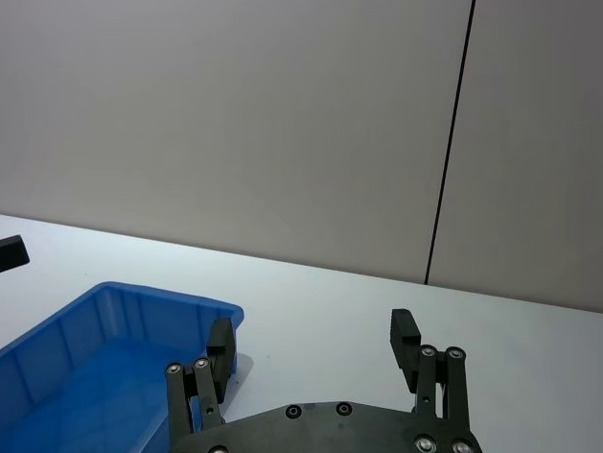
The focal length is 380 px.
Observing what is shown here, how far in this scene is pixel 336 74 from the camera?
1.657 feet

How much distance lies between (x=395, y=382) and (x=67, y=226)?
66.1 cm

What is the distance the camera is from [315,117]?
0.534m

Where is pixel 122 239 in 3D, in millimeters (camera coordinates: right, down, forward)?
(-326, 24, 683)

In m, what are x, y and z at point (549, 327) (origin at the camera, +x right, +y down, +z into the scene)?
(0.312, 0.127, 0.469)

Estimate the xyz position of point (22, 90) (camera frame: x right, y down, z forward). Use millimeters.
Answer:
(-487, -237, 654)

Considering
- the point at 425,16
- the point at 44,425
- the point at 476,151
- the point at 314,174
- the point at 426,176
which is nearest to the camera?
the point at 44,425

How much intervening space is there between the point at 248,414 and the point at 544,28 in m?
0.512

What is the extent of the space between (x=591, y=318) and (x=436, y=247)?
0.690 feet

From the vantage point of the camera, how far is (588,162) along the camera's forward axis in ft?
1.457

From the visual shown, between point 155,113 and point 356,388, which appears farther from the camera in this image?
point 155,113

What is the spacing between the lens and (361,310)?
507 mm

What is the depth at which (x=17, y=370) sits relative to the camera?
0.332m

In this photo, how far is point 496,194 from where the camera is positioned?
494 mm

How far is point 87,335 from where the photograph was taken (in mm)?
403

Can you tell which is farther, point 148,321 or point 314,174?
point 314,174

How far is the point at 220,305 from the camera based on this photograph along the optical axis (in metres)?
0.390

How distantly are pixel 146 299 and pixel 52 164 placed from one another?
1.501ft

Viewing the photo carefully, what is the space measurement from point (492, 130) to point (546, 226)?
0.146m

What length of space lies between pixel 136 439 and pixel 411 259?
0.415m

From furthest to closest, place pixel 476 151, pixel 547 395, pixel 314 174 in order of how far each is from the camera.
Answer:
pixel 314 174 > pixel 476 151 > pixel 547 395

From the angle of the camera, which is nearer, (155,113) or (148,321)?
(148,321)

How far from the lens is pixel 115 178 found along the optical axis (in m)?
0.668
